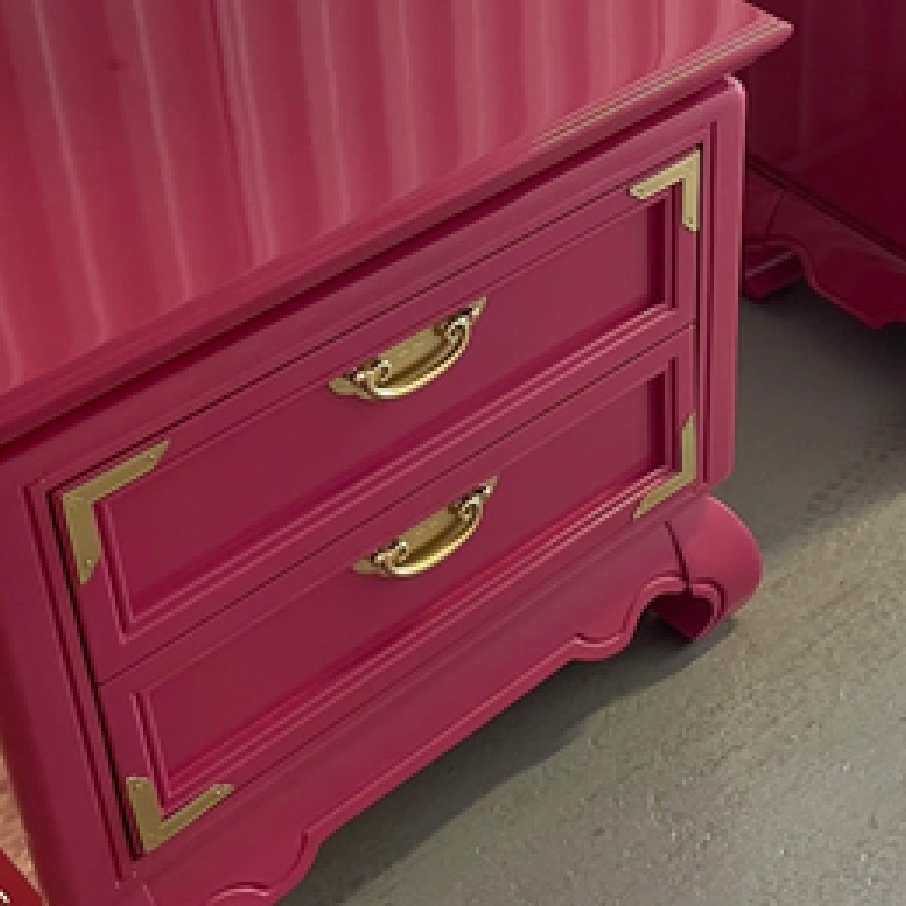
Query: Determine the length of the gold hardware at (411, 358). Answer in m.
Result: 0.11 metres
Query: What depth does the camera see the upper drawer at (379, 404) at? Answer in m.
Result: 2.07 metres
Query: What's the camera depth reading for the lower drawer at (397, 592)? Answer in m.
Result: 2.19 metres
